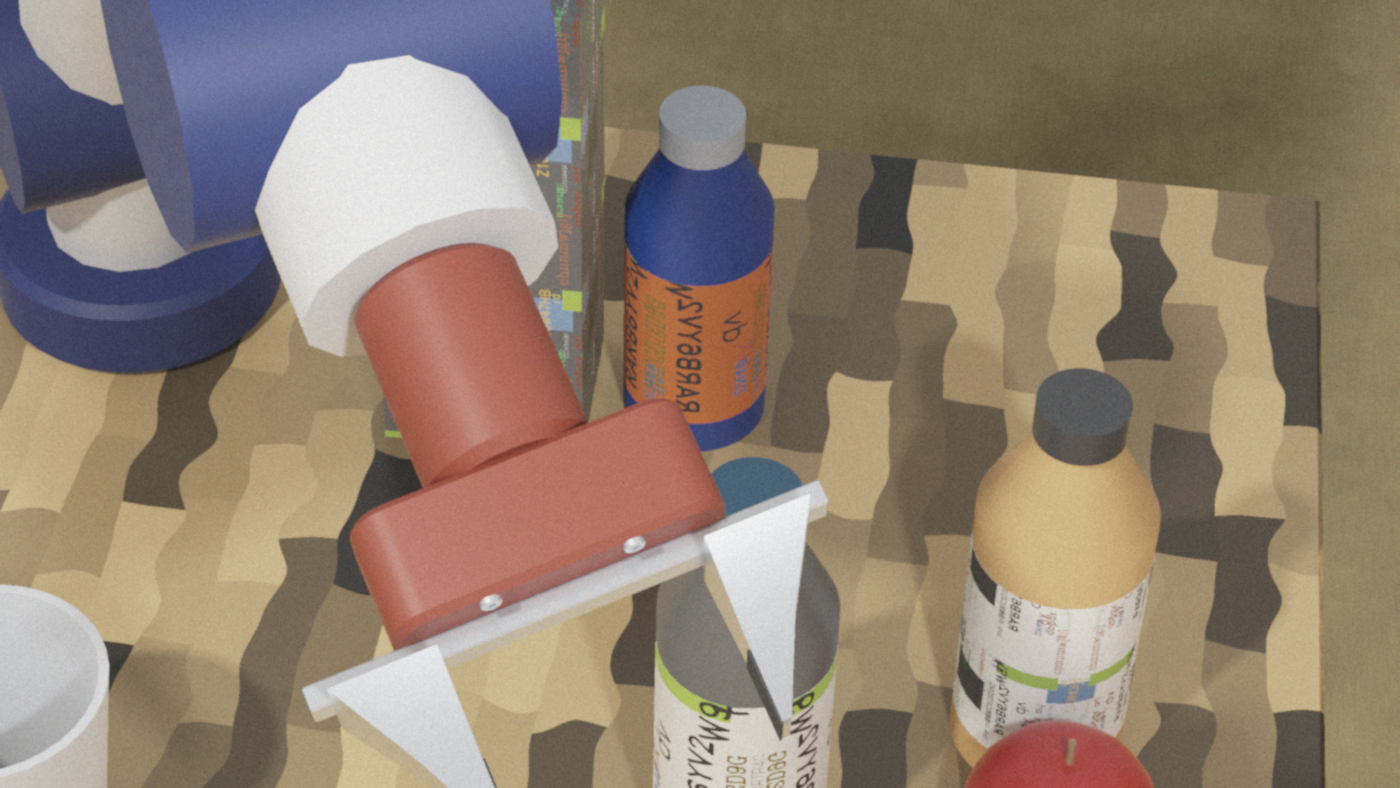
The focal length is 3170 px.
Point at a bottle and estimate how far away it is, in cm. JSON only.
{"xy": [699, 270], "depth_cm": 111.2}
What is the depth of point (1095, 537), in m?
0.99
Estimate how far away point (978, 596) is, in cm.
102.2
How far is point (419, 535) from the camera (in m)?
0.69
